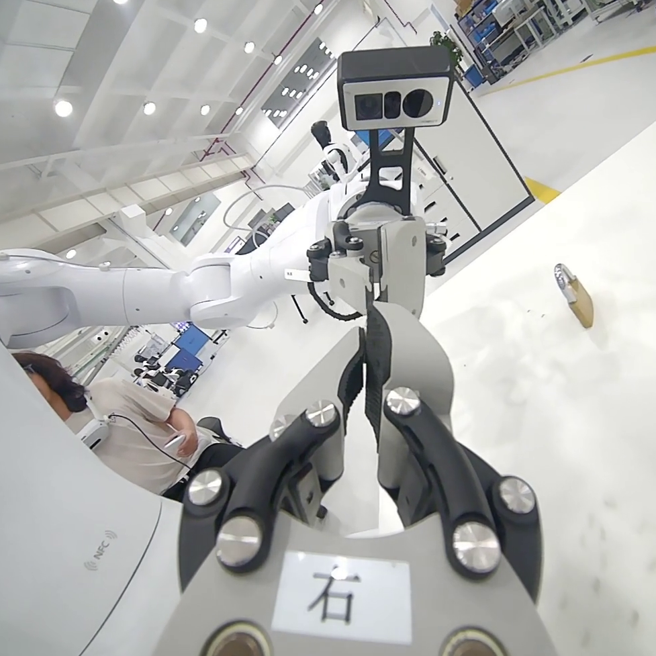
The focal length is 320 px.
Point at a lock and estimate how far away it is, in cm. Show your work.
Location: (573, 297)
Endpoints: (555, 264), (593, 321)
Size in the image = sqrt((593 - 555)^2 + (321 - 264)^2) = 69 px
Actual size ≈ 6.4 cm
Depth = focal length * actual size / size in the image = 320 * 6.4 / 69 = 29.7 cm
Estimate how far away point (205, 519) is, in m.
0.064
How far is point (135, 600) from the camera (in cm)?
29.6
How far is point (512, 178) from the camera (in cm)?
194.4
